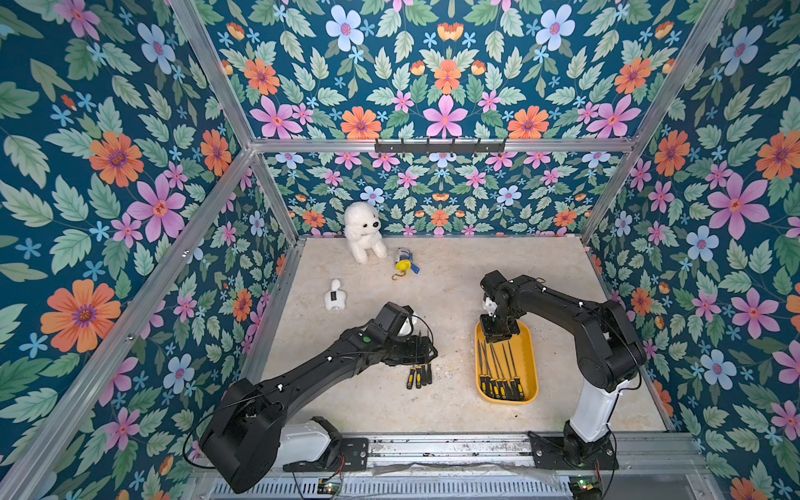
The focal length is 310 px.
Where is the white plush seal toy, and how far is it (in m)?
(362, 223), 1.028 m
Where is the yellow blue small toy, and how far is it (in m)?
(403, 259), 1.096 m
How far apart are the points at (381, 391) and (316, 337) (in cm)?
27.2
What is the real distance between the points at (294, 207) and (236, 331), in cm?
49.1
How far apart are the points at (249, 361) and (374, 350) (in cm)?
59.3
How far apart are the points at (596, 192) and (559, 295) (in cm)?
68.8
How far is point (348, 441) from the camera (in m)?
0.771
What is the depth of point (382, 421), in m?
0.809
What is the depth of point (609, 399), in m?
0.549
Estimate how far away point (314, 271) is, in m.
1.127
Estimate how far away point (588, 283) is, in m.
1.103
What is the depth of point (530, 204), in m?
1.161
